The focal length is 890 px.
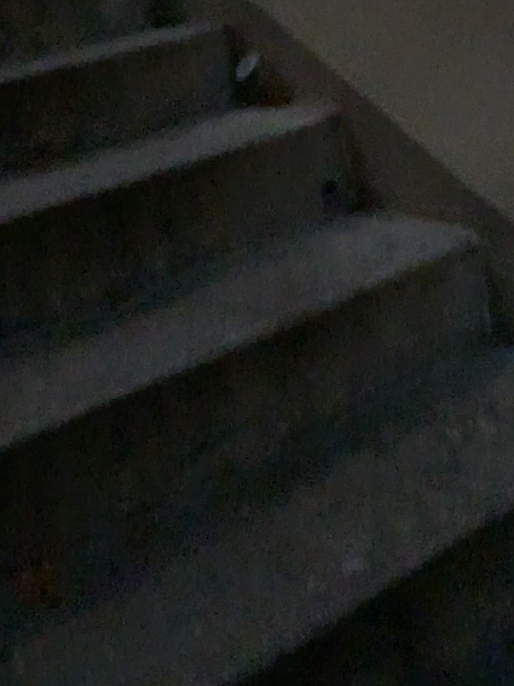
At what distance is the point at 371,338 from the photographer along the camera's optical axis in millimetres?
1370

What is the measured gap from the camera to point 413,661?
1.09 m

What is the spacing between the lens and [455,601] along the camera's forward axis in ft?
3.62

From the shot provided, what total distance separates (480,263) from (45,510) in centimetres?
78

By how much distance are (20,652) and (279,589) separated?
0.94ft

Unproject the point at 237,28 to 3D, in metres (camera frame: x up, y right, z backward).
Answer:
(0.65, -0.04, -1.79)

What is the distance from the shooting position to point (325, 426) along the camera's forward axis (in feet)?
4.28

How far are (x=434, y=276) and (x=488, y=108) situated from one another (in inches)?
10.5

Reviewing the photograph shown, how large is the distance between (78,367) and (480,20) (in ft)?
2.47

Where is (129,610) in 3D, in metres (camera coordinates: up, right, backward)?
(-0.30, -0.14, -1.02)

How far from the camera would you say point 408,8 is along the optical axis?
4.53 feet

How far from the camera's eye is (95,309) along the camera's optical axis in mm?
1383

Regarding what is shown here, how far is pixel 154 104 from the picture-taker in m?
1.75

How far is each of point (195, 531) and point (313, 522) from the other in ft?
0.48

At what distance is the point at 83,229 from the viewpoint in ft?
4.60

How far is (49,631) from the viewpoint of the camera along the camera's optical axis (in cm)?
101

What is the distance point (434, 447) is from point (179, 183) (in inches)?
23.8

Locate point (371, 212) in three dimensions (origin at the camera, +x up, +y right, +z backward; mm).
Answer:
(236, 208, -1621)
